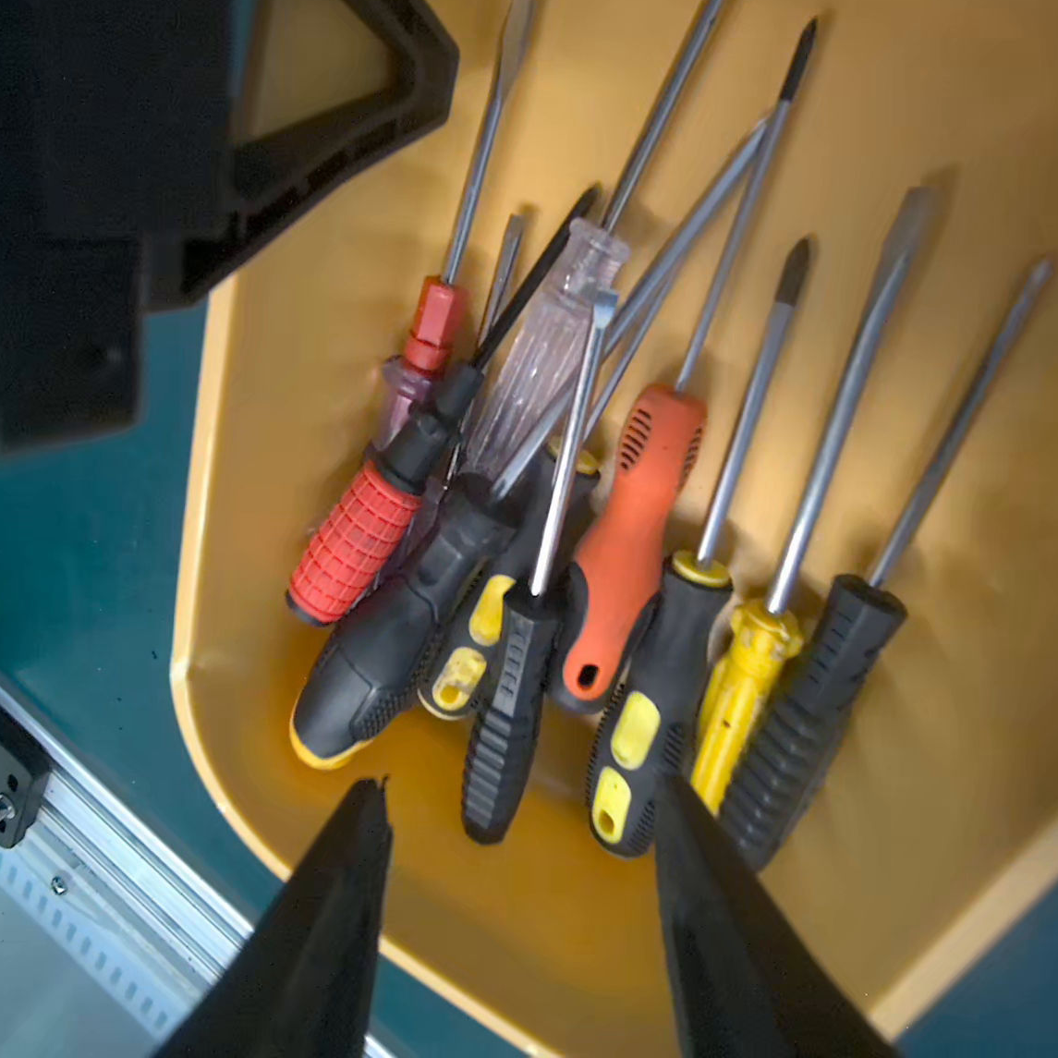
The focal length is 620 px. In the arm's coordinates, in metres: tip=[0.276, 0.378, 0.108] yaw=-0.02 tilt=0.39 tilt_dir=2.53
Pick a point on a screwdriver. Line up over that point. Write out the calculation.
Screwdriver: pixel (638, 747)
Going straight down, the gripper lands at: (590, 643)
Gap right in the image ≈ 0.013 m
Gap up in the image ≈ -0.026 m
Image right, in the arm's axes = (cos(yaw), sin(yaw)) = (cos(-0.02), sin(-0.02)) = (1.000, -0.020)
Image up, in the arm's axes = (-sin(yaw), cos(yaw)) = (0.020, 1.000)
Move = gap right * image right + gap up * image up = 0.013 * (1.000, -0.020) + (-0.026) * (0.020, 1.000) = (0.012, -0.026) m
New position = tip + move = (0.276, 0.378) + (0.012, -0.026) = (0.288, 0.352) m
Distance to move = sqrt(0.012^2 + (-0.026)^2) = 0.029 m
Lined up already (within 0.02 m)? 0.029 >= 0.02, so no
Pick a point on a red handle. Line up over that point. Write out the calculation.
Red handle: pixel (355, 540)
Going straight down, the gripper lands at: (590, 643)
Gap right in the image ≈ -0.056 m
Gap up in the image ≈ 0.023 m
Image right, in the arm's axes = (cos(yaw), sin(yaw)) = (cos(-0.02), sin(-0.02)) = (1.000, -0.020)
Image up, in the arm's axes = (-sin(yaw), cos(yaw)) = (0.020, 1.000)
Move = gap right * image right + gap up * image up = -0.056 * (1.000, -0.020) + 0.023 * (0.020, 1.000) = (-0.056, 0.024) m
New position = tip + move = (0.276, 0.378) + (-0.056, 0.024) = (0.220, 0.402) m
Distance to move = sqrt((-0.056)^2 + 0.024^2) = 0.061 m
Lined up already (within 0.02 m)? 0.061 >= 0.02, so no
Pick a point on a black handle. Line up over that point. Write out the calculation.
Black handle: pixel (503, 736)
Going straight down, the gripper lands at: (590, 643)
Gap right in the image ≈ -0.020 m
Gap up in the image ≈ -0.025 m
Image right, in the arm's axes = (cos(yaw), sin(yaw)) = (cos(-0.02), sin(-0.02)) = (1.000, -0.020)
Image up, in the arm's axes = (-sin(yaw), cos(yaw)) = (0.020, 1.000)
Move = gap right * image right + gap up * image up = -0.020 * (1.000, -0.020) + (-0.025) * (0.020, 1.000) = (-0.021, -0.025) m
New position = tip + move = (0.276, 0.378) + (-0.021, -0.025) = (0.255, 0.353) m
Distance to move = sqrt((-0.021)^2 + (-0.025)^2) = 0.033 m
Lined up already (within 0.02 m)? 0.033 >= 0.02, so no
